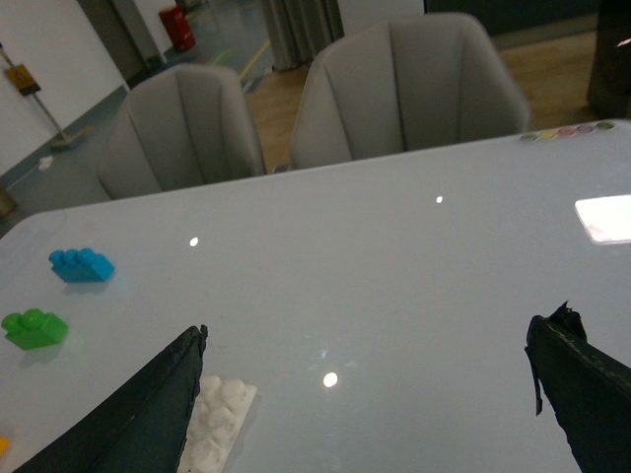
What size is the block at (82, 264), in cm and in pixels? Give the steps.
Real size ≈ 10.2 cm
Edge pixels: (51, 267), (111, 263)
Size in pixels = √((111 − 51)² + (267 − 263)²) = 60 px
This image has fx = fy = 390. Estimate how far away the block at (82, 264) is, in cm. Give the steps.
Distance = focal length × real size / size in pixels = 390 × 10.2 / 60 = 66.3 cm
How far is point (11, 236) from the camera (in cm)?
93.2
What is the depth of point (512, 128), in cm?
75.8
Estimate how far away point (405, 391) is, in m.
0.399
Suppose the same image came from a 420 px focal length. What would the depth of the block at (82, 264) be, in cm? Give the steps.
Distance = focal length × real size / size in pixels = 420 × 10.2 / 60 = 71.4 cm
